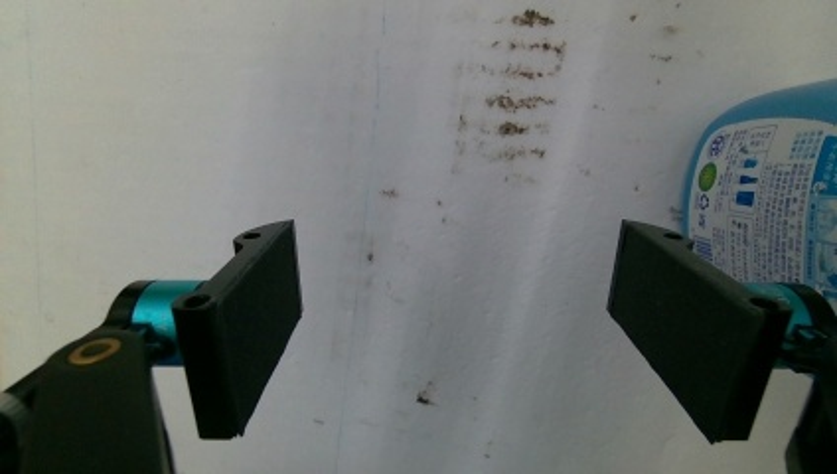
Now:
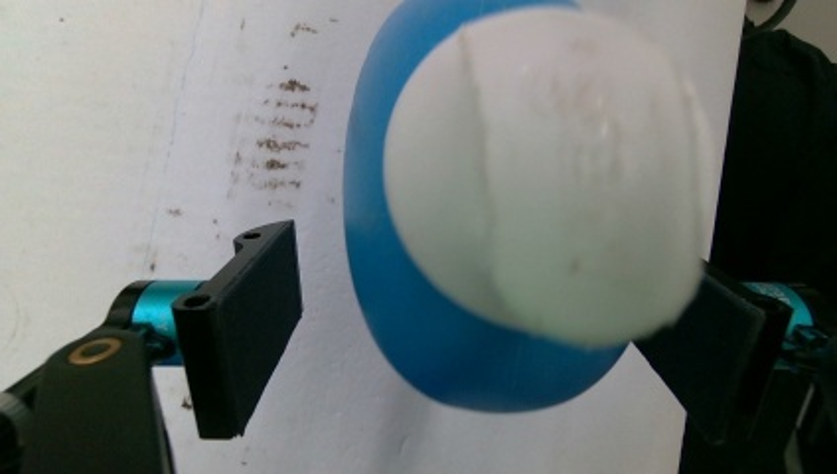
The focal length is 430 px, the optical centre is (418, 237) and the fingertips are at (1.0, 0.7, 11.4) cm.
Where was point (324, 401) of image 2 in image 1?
[575, 399]
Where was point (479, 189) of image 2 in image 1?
out of view
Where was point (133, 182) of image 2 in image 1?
[336, 159]
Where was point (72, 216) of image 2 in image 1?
[273, 201]
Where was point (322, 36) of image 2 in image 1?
out of view
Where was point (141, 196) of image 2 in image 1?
[347, 175]
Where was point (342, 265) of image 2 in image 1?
[598, 251]
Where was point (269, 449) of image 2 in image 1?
[514, 444]
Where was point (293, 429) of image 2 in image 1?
[540, 425]
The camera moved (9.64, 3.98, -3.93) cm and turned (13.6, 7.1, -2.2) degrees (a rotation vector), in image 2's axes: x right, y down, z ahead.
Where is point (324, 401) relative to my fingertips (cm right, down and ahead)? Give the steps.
Match in image 1: (575, 399)
Lens distortion: small
Corrected for the turn = (575, 399) rotated by (-13.6, -7.1, 2.2) degrees = (524, 526)
Disparity in x = 524 - 324 = 200 px
Pixels from centre = 524 - 418 = 106 px
Depth = (focal length * move right - pixels from centre * move ahead) / disparity = (430 * 9.64 - 106 * (-3.93)) / 200 = (4145.2 - (-416.58)) / 200 = 4561.78 / 200 = 22.8 cm
Right of the camera = (x - centre x) * depth / focal length = (324 - 418) * 22.8 / 430 = -5.0 cm
Down from the camera = (y - centre y) * depth / focal length = (401 - 237) * 22.8 / 430 = 8.7 cm
Offset = (right, down, depth) - fingertips = (-5.0, 8.7, 22.8) - (1.0, 0.7, 11.4) = (-6.0, 8.0, 11.4) cm
Is that point where the fingertips would close? no
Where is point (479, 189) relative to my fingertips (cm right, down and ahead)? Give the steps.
Match in image 1: out of view, so can't triangulate
Depth ≈ 8.3 cm
Right of the camera = (x - centre x) * depth / focal length = (479 - 418) * 8.3 / 430 = 1.2 cm
Down from the camera = (y - centre y) * depth / focal length = (189 - 237) * 8.3 / 430 = -0.9 cm
Offset = (right, down, depth) - fingertips = (1.2, -0.9, 8.3) - (1.0, 0.7, 11.4) = (0.2, -1.6, -3.1) cm
Is that point where the fingertips would close? no
